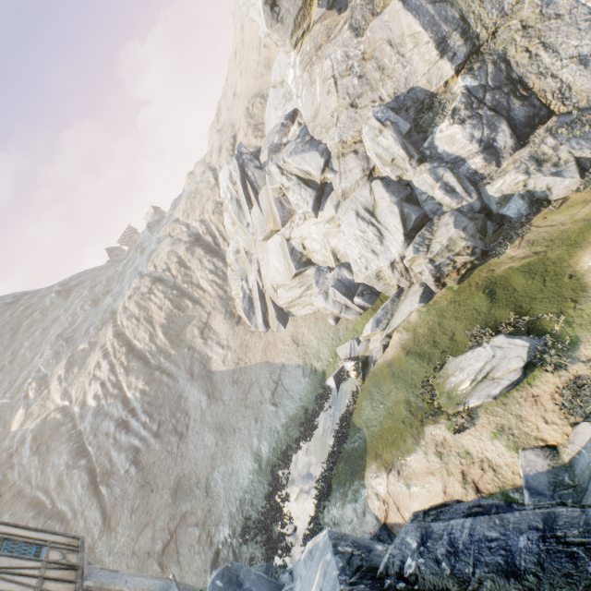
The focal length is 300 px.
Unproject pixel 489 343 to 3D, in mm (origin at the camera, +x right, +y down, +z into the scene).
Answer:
(7071, 1764, 10750)

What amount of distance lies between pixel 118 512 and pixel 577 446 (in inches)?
1249

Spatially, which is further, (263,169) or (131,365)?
(131,365)

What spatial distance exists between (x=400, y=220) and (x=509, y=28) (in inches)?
377

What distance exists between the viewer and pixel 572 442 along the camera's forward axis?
7297mm

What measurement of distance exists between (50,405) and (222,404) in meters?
32.4

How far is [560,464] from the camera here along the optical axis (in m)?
7.10

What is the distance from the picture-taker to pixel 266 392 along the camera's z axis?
23625 millimetres

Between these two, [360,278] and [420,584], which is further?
[360,278]

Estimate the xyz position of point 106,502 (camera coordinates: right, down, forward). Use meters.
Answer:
(-16.74, 18.37, 26.19)

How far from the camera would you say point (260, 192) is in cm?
2628

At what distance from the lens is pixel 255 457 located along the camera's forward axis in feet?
68.9

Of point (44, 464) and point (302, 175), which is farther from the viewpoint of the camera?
point (44, 464)

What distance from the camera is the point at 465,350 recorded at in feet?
38.7

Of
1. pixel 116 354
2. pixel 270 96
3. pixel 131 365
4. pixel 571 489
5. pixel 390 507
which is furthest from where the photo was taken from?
pixel 116 354

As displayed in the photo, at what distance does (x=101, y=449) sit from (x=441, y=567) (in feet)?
115

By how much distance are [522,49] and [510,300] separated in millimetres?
11844

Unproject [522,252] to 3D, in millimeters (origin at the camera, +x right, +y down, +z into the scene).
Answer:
(9608, -1820, 12523)

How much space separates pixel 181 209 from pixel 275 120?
28.8m

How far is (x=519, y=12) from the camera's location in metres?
13.4

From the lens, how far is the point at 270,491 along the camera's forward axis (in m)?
18.3

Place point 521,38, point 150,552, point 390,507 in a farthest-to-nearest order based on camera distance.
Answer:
point 150,552 → point 521,38 → point 390,507

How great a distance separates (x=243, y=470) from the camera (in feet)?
69.3
